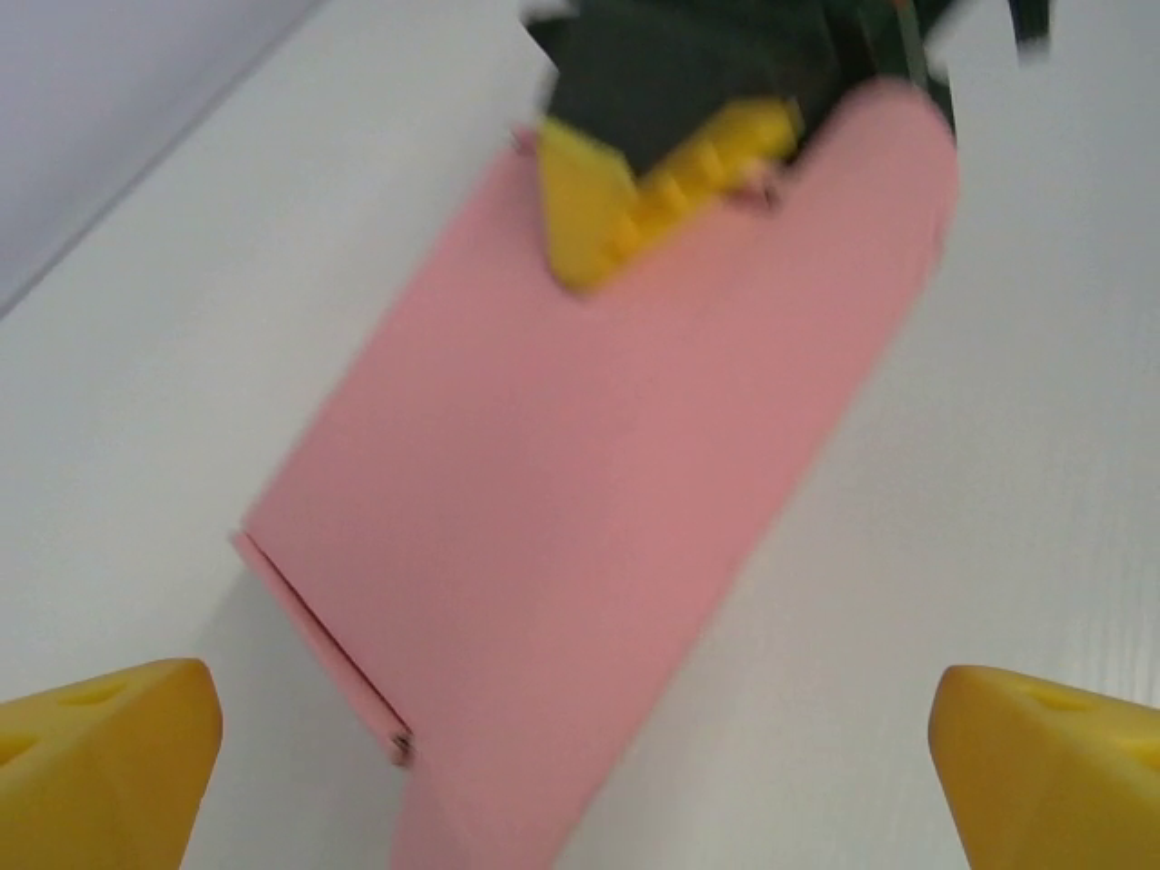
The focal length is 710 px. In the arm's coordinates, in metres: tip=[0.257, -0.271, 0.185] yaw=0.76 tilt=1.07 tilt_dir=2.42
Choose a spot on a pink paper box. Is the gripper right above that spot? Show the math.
Pink paper box: at (510, 524)
Where the gripper would land: (673, 830)
Gap right in the image ≈ -0.028 m
Gap up in the image ≈ 0.054 m
Image right, in the arm's axes = (cos(yaw), sin(yaw)) = (cos(0.76), sin(0.76)) = (0.725, 0.689)
Image up, in the arm's axes = (-sin(yaw), cos(yaw)) = (-0.689, 0.725)
Move = gap right × image right + gap up × image up = -0.028 × (0.725, 0.689) + 0.054 × (-0.689, 0.725) = (-0.058, 0.020) m
Goal = tip + move = (0.257, -0.271) + (-0.058, 0.020) = (0.199, -0.251) m
Distance to move = √((-0.058)² + 0.020²) = 0.061 m
Lined up (within 0.02 m)? 0.061 ≥ 0.02, so no
